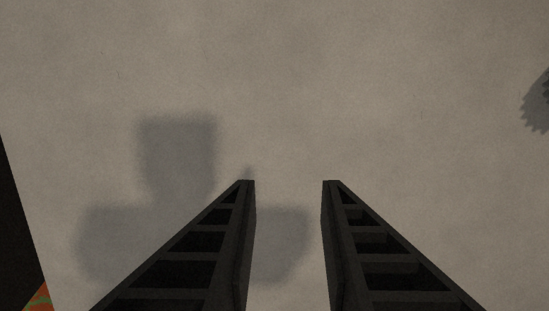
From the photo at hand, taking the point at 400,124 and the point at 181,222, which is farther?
the point at 181,222

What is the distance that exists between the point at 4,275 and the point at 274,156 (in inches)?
21.30

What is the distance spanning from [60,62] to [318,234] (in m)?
0.172

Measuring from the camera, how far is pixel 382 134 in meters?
0.189

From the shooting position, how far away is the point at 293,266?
24.1 cm

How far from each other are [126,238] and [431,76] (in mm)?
209

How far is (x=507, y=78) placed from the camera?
6.69 inches

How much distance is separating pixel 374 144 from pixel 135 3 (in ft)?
0.449

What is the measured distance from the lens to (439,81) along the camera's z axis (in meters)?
0.173

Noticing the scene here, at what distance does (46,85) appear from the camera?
18.8 cm

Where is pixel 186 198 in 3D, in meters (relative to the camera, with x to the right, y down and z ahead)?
(-0.054, 0.027, 0.219)

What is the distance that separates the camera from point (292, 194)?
0.212 metres

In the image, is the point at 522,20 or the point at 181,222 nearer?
the point at 522,20

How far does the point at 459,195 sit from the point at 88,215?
23.0cm

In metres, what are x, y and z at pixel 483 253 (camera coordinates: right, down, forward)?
(0.135, 0.063, 0.225)

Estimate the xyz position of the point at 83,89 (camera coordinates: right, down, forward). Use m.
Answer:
(-0.099, -0.034, 0.188)

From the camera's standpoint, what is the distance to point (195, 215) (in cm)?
22.4

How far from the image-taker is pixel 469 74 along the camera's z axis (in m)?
0.170

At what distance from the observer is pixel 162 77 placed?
0.181 metres

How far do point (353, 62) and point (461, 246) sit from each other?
0.461 feet
